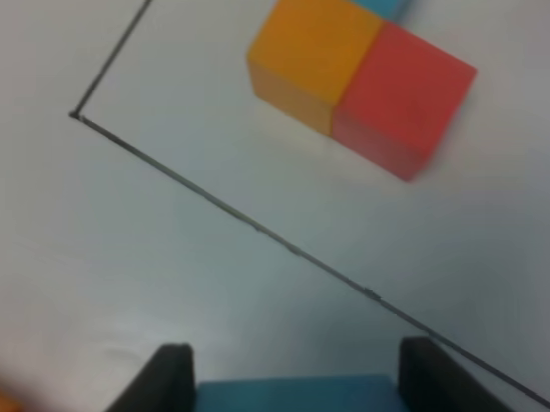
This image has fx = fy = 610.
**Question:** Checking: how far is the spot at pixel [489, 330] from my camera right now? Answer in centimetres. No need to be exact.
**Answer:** 25

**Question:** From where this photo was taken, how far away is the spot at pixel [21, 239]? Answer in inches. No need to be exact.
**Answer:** 10

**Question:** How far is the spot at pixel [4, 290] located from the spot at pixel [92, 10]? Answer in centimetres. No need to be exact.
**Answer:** 13

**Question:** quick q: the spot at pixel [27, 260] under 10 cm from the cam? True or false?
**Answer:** False.

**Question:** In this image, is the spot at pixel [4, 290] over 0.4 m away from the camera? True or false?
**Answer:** False.

